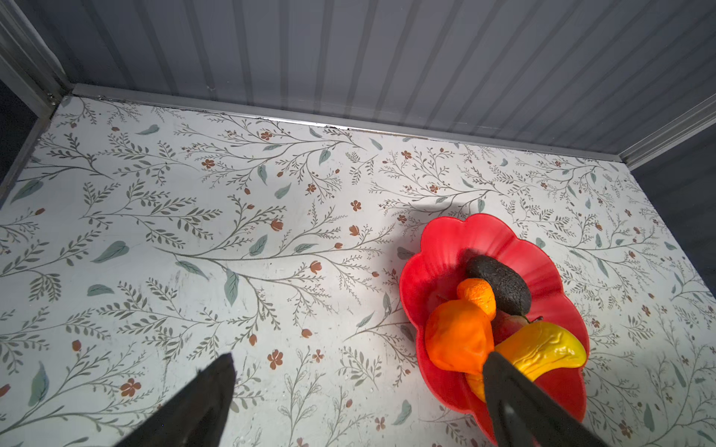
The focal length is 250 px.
farthest of point (306,409) and point (399,329) = Point (399,329).
farther from viewpoint point (655,256) vs point (386,320) = Point (655,256).
point (101,418)/point (420,119) closer to camera = Point (101,418).
point (306,409)–point (386,320) distance = 12.4 centimetres.
point (495,269) depth estimate = 33.4 centimetres.
point (420,119) distance from point (655,256) = 53.3 centimetres.
